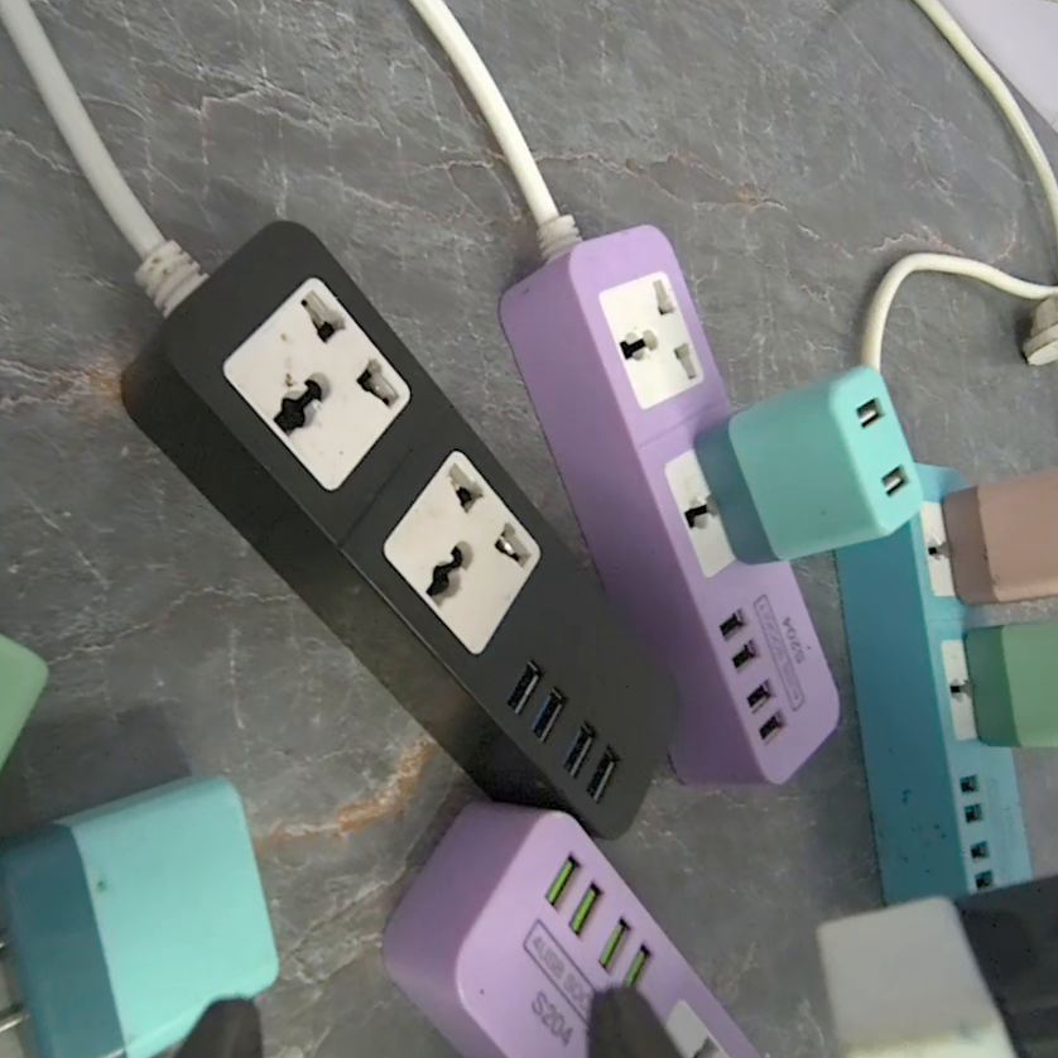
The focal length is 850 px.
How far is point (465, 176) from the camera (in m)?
0.264
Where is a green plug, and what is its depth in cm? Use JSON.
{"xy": [1054, 677], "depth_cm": 29.6}
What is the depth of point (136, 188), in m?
0.205
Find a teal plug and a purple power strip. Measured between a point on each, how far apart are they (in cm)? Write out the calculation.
Teal plug: pixel (811, 466), depth ≈ 22.6 cm
Purple power strip: pixel (600, 318), depth ≈ 24.1 cm
Gap across the image ≈ 6.6 cm
Depth gap = 24.1 − 22.6 = 1.5 cm
Total distance = √(gap across the image² + depth gap²) = √(6.6² + 1.5²) = 6.8 cm
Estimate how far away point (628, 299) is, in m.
0.248
